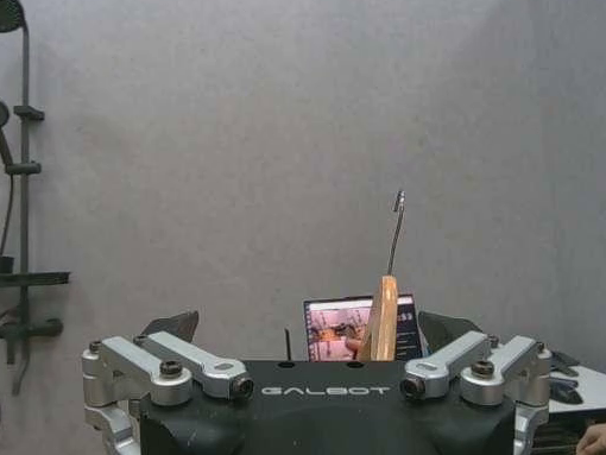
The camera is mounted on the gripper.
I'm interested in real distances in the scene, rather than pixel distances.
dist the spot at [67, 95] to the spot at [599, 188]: 5.8 ft
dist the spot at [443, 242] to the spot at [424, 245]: 0.2 ft
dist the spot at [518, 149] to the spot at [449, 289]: 1.9 ft
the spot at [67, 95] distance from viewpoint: 5.1 ft
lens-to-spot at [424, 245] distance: 5.4 ft
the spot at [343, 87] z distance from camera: 5.4 ft
